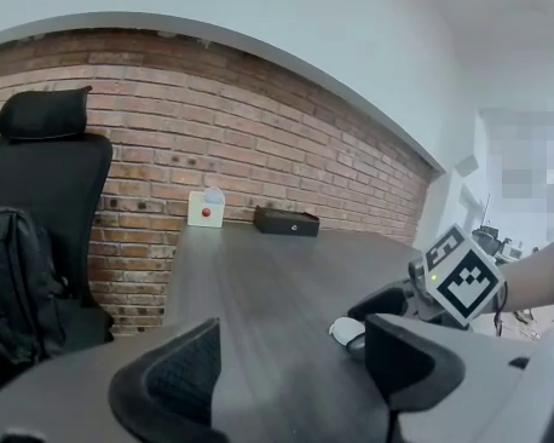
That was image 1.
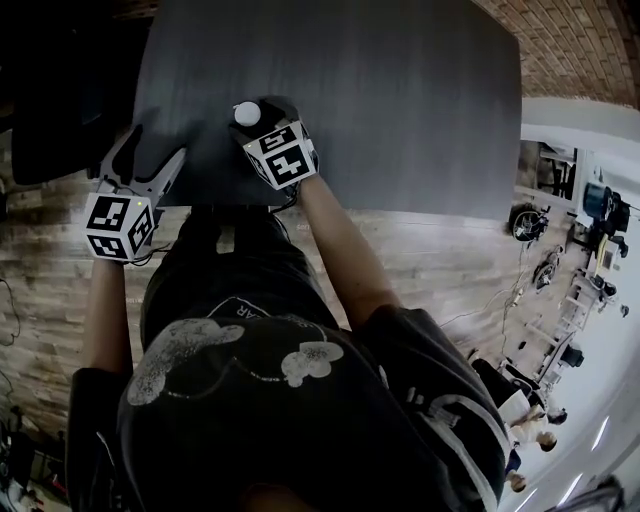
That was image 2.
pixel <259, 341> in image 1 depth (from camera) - 7.7 inches
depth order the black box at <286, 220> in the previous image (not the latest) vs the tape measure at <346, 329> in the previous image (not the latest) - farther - The black box
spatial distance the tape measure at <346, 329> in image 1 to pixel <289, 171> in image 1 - 27.5 inches
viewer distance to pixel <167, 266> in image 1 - 27.1 inches
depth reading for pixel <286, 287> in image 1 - 13.1 inches
